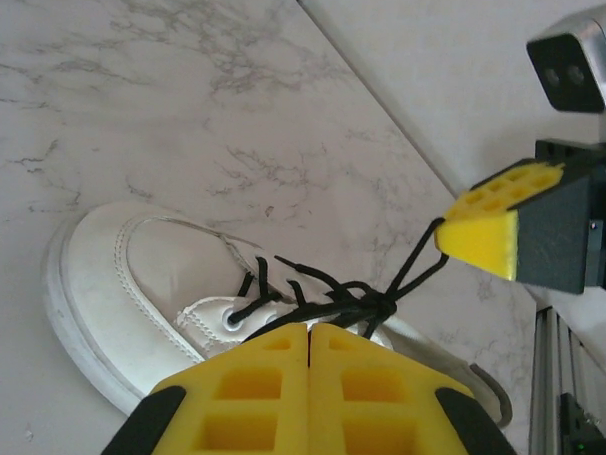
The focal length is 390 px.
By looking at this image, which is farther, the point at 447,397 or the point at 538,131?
the point at 538,131

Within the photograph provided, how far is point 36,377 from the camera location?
15.5cm

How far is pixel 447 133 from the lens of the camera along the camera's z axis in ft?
2.198

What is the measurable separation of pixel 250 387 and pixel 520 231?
150 millimetres

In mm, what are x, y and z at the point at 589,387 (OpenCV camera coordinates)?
(413, 230, 559)

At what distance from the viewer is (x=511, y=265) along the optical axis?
0.587 feet

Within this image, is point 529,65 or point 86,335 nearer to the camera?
point 86,335

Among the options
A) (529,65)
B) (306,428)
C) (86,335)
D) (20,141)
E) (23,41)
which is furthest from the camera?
(529,65)

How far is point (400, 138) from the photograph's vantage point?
24.72 inches

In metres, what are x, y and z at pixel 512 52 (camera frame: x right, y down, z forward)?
(0.320, -0.267, 0.587)

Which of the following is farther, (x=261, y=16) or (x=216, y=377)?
(x=261, y=16)

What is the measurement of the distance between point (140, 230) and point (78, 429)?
82mm

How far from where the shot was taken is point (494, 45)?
597mm

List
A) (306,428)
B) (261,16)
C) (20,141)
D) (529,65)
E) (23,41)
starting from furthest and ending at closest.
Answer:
(529,65)
(261,16)
(23,41)
(20,141)
(306,428)

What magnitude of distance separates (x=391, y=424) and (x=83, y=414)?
0.494ft

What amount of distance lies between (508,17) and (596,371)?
0.570 m

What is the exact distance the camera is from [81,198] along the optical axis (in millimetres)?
210

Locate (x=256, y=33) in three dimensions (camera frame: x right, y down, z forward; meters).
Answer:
(-0.058, -0.244, 0.487)

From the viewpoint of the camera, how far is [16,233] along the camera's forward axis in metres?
0.180

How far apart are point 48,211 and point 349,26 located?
66.1cm

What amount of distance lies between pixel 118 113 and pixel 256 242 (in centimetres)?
12.8

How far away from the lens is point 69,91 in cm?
24.5

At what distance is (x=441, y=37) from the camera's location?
633 millimetres
